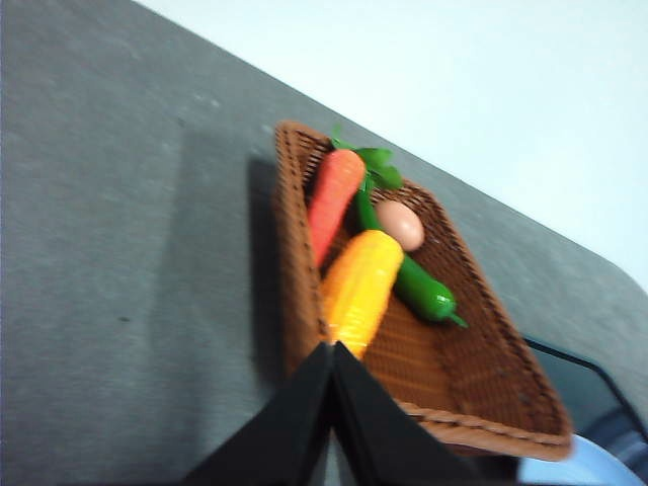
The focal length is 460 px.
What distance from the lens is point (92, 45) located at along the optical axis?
1.473ft

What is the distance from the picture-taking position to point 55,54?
399mm

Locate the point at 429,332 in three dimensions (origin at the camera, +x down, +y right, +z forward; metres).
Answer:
(0.073, 0.081, 0.379)

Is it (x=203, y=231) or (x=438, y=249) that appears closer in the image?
(x=203, y=231)

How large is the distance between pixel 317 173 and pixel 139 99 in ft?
0.58

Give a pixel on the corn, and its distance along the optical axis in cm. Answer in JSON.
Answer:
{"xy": [360, 289], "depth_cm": 29.1}

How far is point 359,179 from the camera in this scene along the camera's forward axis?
15.97 inches

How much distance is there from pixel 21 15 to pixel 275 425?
1.612 ft

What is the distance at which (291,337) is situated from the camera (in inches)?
10.12

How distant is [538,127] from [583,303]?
323 mm

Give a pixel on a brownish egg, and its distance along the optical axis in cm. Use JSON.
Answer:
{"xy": [400, 224], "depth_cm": 43.3}

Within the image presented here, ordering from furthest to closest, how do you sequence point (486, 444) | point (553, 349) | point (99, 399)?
point (553, 349) → point (486, 444) → point (99, 399)

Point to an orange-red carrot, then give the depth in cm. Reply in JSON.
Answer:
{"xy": [335, 198], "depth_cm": 37.0}

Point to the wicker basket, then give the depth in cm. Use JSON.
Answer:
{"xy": [486, 374], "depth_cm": 33.6}

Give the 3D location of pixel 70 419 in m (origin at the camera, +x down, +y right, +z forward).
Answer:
(0.074, -0.109, 0.193)

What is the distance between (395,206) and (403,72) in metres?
0.37

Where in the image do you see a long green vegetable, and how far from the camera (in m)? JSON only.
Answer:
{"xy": [423, 293], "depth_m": 0.372}

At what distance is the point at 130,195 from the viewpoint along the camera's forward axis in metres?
0.32

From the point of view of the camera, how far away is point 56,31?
1.403 feet

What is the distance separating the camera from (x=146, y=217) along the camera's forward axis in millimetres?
311

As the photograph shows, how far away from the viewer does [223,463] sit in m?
0.07

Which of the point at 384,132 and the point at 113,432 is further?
the point at 384,132
